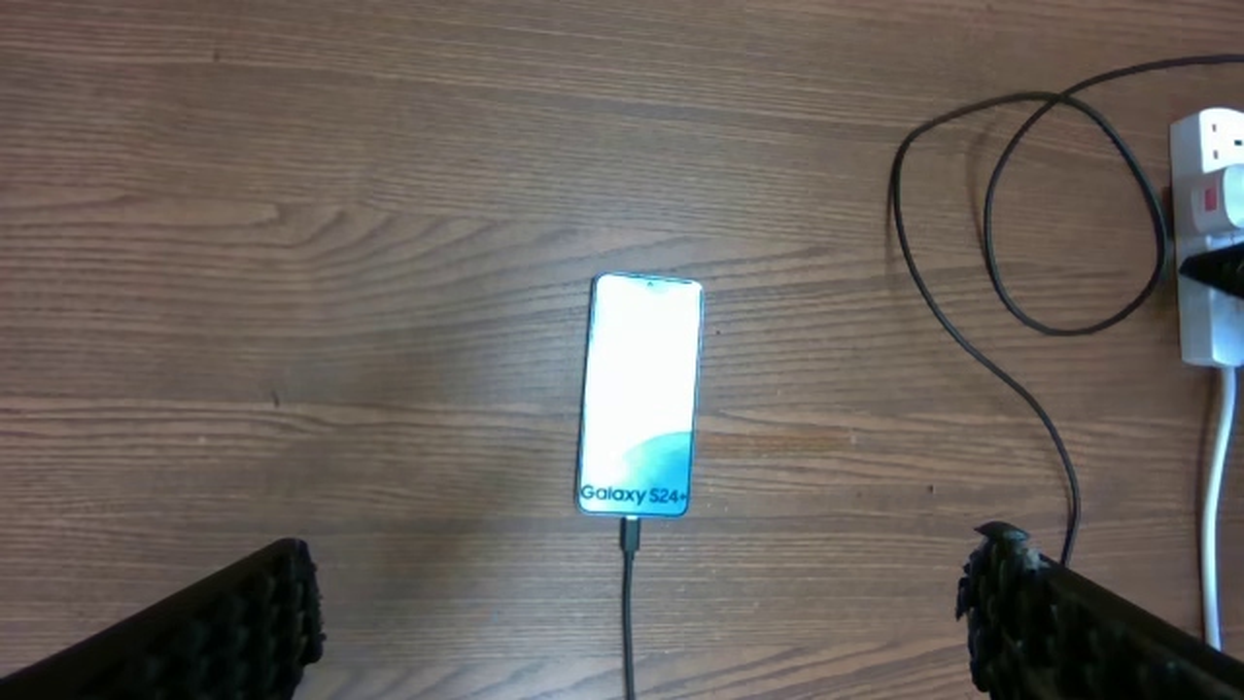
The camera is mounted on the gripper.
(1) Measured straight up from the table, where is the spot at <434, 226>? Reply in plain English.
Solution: Its height is 0 millimeters.
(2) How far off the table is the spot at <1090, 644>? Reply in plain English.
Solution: Its height is 353 millimeters.
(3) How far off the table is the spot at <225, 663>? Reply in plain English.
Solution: It's 330 millimeters up.
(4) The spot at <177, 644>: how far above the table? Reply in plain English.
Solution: It's 338 millimeters up.
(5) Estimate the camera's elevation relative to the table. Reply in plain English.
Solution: The camera is at 416 millimeters.
